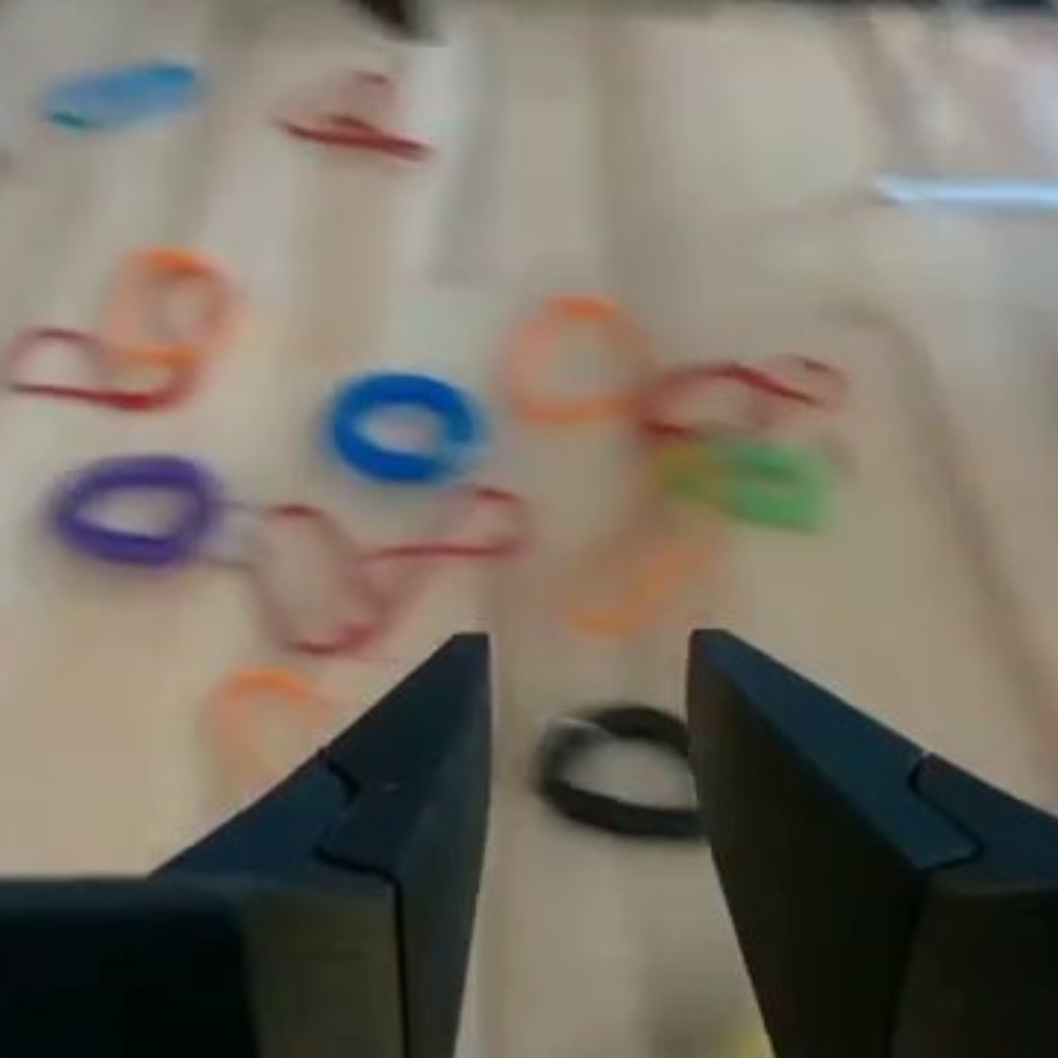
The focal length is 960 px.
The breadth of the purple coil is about 5.4 cm.
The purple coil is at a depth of 32.5 cm.
